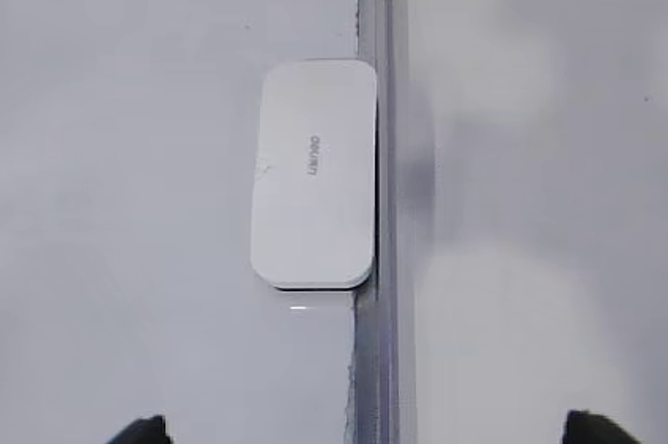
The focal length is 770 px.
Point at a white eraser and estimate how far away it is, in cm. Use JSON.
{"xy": [312, 199], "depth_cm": 38.5}
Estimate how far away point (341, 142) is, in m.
0.394
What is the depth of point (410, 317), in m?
0.401
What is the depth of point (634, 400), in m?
0.380
